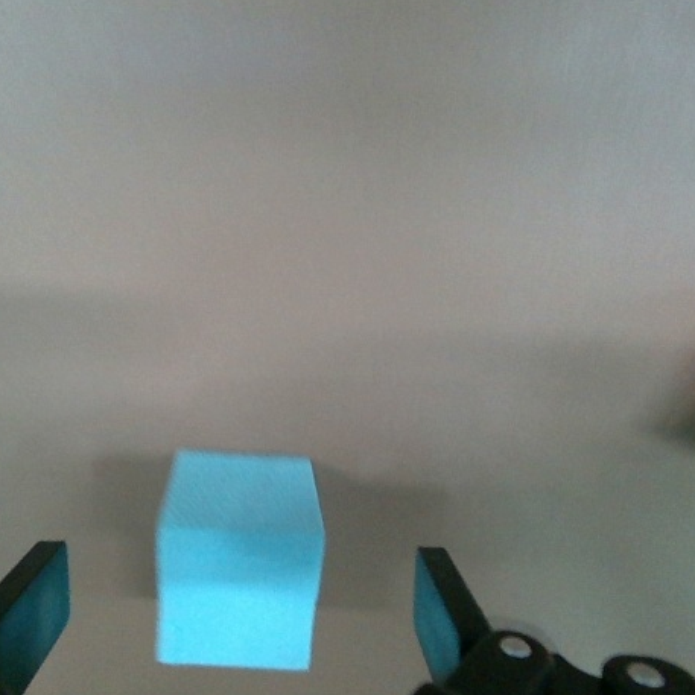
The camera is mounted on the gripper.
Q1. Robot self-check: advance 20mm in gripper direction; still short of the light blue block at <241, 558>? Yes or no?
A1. Yes.

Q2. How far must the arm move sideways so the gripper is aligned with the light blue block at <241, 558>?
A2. 3mm to the left.

